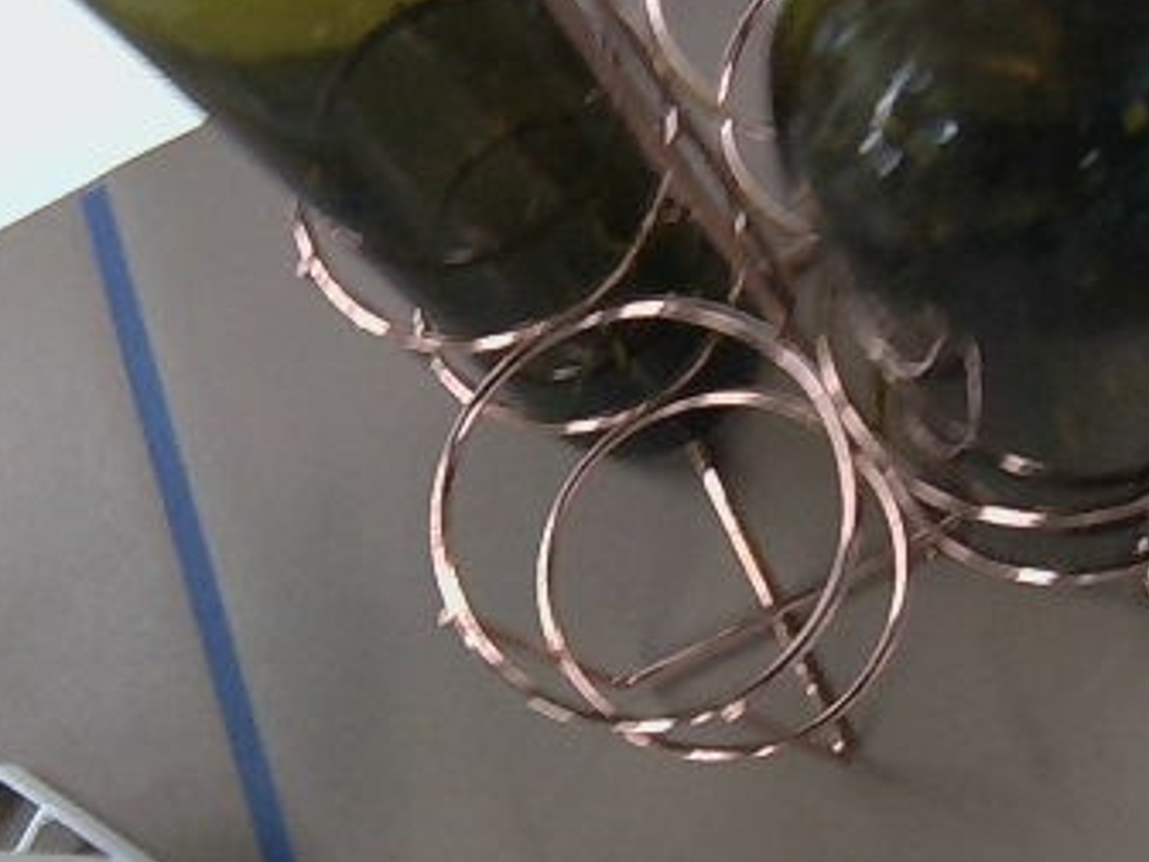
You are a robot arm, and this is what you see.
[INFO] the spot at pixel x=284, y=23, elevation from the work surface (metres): 0.168
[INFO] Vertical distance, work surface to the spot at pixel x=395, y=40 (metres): 0.158
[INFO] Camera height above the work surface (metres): 0.393
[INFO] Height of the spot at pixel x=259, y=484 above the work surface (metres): 0.000
